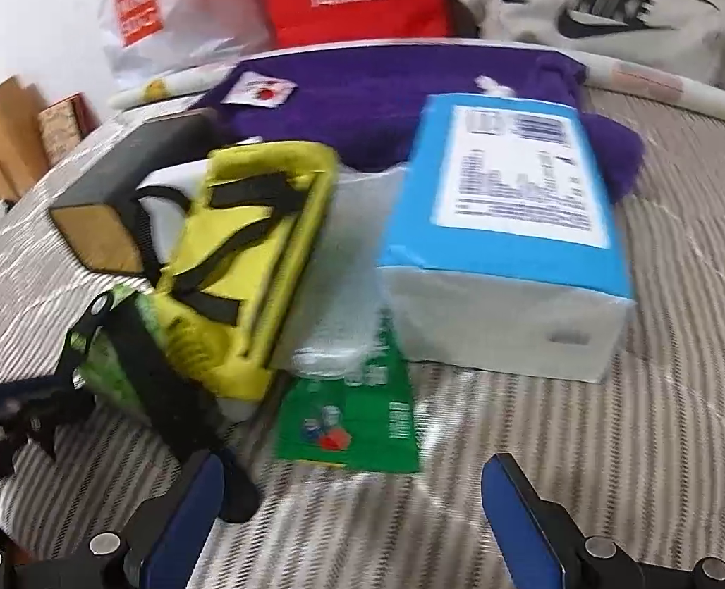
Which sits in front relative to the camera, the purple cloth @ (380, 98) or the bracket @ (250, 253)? The bracket.
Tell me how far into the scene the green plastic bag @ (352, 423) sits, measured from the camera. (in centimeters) Somewhere near 16.2 cm.
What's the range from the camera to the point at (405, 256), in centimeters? Looks like 14.6 cm.
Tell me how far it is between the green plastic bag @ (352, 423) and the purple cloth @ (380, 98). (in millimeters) ~318 mm
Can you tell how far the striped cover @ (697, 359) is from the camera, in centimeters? 16.2 cm from the camera.
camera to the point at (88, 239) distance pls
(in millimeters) 243 mm, roughly.
